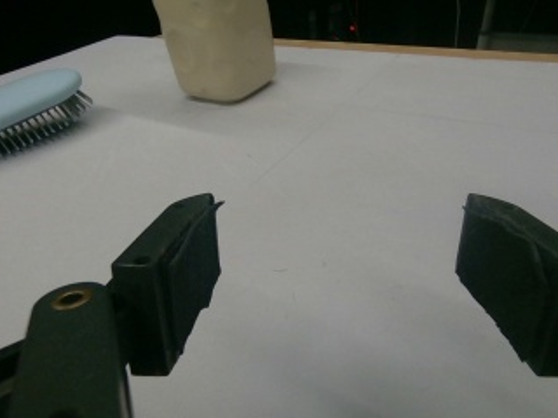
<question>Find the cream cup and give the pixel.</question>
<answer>(217, 46)</answer>
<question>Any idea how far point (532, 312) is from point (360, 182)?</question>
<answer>approx. 6.6 in</answer>
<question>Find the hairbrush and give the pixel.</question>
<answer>(14, 108)</answer>
